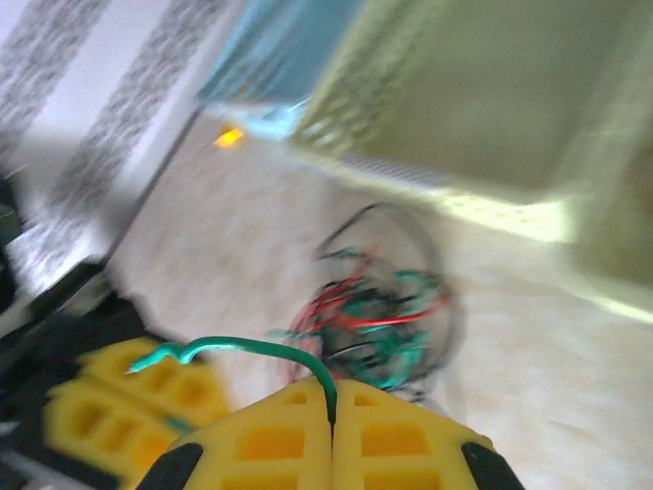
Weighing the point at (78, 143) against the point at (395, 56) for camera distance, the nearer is the point at (395, 56).
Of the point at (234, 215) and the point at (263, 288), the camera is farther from the point at (234, 215).
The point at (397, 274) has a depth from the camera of 0.31 m.
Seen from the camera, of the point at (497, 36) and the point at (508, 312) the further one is the point at (497, 36).
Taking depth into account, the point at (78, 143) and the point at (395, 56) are 0.51 m apart.
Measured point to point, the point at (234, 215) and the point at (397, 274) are 0.24 m apart.
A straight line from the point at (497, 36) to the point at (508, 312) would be 0.24 m long.
